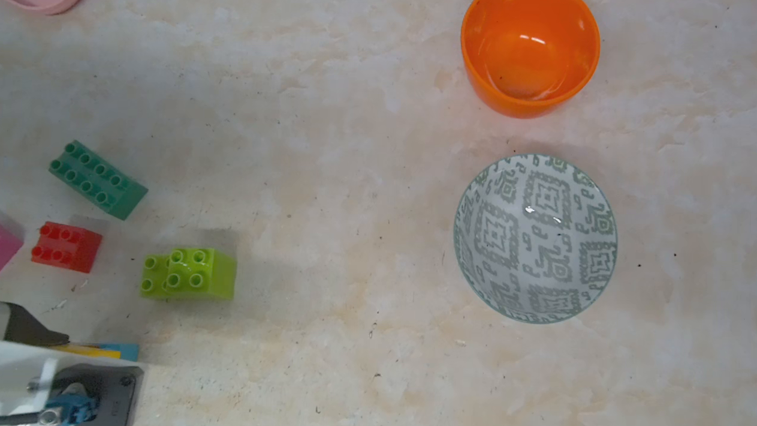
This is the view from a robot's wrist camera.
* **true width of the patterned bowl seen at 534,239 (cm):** 12
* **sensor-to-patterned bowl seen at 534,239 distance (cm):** 32
